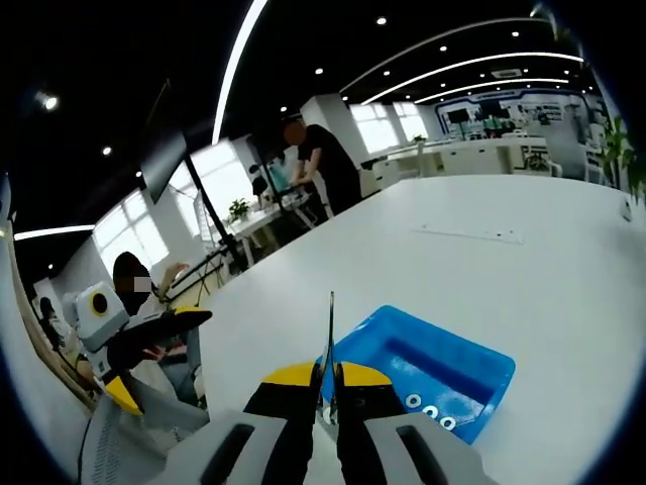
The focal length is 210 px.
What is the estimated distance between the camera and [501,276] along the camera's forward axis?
247mm

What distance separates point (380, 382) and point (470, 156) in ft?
8.674

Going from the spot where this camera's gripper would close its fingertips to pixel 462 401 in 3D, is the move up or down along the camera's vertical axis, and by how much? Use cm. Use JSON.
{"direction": "down", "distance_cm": 7.3}

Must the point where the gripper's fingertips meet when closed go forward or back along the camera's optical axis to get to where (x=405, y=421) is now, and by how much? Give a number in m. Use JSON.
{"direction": "back", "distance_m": 0.077}

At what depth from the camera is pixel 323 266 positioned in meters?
0.526

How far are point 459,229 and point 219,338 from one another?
591 mm

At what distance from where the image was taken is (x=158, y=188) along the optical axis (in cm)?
73.4

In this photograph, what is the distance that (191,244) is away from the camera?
3.620 metres

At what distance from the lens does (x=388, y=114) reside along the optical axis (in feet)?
15.876

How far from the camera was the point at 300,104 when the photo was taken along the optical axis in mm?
3568

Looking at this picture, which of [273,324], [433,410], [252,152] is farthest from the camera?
[252,152]

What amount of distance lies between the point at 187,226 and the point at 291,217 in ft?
8.344

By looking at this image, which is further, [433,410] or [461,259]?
[461,259]

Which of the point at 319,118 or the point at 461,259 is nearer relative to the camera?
the point at 461,259

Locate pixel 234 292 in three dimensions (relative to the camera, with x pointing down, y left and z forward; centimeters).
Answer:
(10.1, 28.0, 61.1)

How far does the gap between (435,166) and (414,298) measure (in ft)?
9.613

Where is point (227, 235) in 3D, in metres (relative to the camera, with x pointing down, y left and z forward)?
(-0.111, 0.457, 0.917)

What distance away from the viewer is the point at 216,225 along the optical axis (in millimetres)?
889

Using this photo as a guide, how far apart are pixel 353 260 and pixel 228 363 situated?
0.346 meters

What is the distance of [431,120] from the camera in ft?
17.309

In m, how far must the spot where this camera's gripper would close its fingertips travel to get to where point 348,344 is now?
0.101

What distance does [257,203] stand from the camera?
3.655m

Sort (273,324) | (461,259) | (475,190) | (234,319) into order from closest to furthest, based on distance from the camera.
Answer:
1. (461,259)
2. (273,324)
3. (234,319)
4. (475,190)

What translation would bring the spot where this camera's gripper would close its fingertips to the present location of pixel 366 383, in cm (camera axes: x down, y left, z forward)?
(-1.0, -1.3, -4.8)

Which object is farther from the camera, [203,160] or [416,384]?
[203,160]

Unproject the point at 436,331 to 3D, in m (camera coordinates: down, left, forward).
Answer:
(0.068, -0.105, 0.175)

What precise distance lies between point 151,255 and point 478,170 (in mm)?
5473
